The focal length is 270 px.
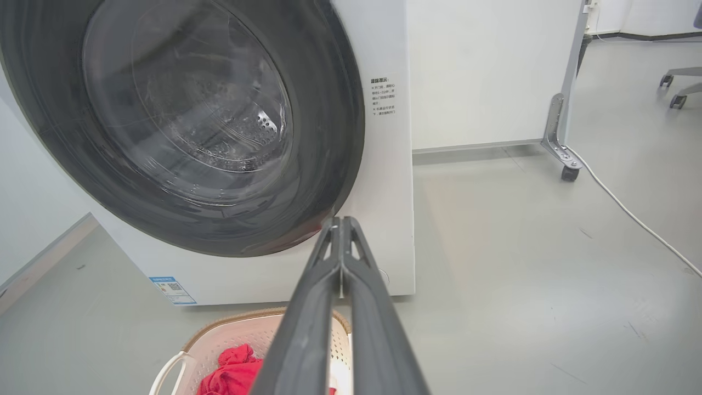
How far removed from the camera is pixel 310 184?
422mm

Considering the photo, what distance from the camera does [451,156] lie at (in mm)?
1160

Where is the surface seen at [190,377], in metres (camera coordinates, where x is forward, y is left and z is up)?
(0.439, 0.267, -0.260)

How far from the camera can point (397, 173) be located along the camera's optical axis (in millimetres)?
428

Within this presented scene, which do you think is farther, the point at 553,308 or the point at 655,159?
the point at 655,159

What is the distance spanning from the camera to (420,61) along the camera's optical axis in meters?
0.88

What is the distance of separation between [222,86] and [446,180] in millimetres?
849

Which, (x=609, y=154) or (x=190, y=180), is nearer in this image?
(x=190, y=180)

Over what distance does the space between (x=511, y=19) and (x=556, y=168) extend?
52.7 cm

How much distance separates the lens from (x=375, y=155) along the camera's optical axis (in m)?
0.41

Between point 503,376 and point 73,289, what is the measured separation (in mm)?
1257

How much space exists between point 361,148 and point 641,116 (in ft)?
5.18

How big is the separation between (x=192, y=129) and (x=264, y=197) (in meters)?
0.17

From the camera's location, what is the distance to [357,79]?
336mm

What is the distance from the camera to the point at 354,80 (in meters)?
0.33

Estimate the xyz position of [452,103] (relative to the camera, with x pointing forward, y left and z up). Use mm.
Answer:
(952, -355, 411)

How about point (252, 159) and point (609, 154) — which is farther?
point (609, 154)

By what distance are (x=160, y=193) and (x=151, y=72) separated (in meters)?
0.19

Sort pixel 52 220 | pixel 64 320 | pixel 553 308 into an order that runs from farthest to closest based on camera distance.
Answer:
pixel 52 220
pixel 64 320
pixel 553 308

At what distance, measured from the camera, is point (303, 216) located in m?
0.45

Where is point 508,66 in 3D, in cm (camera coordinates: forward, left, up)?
(86.3, -50.9, 49.7)

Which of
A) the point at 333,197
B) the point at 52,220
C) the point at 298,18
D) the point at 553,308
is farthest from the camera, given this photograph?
the point at 52,220

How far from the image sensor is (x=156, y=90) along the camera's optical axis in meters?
0.41
